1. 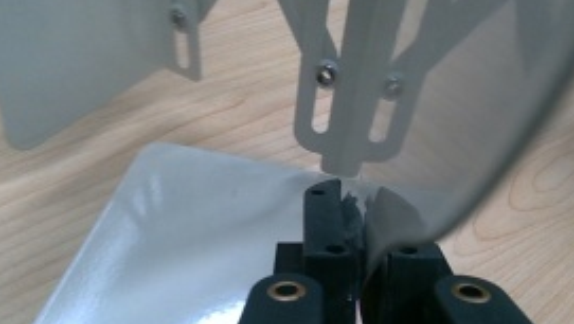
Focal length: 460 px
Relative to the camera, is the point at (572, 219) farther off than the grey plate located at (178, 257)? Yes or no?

Yes.

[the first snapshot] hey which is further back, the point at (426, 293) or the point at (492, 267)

The point at (492, 267).

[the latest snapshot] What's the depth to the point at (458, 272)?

171 millimetres.

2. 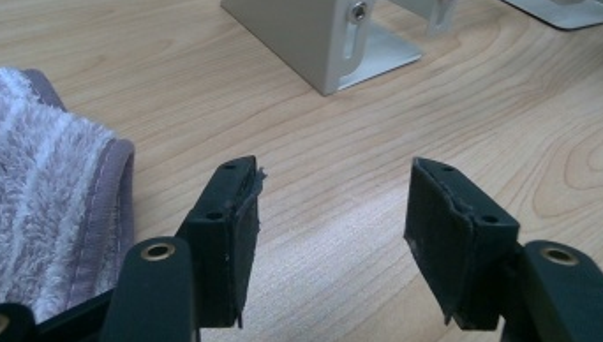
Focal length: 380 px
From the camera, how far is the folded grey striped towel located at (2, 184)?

112 millimetres.

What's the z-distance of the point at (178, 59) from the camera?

237 millimetres.

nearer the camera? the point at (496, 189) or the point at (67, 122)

The point at (67, 122).

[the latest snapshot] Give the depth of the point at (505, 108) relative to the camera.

225 millimetres.

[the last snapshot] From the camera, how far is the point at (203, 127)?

195 millimetres.

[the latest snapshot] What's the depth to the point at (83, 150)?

125 millimetres.

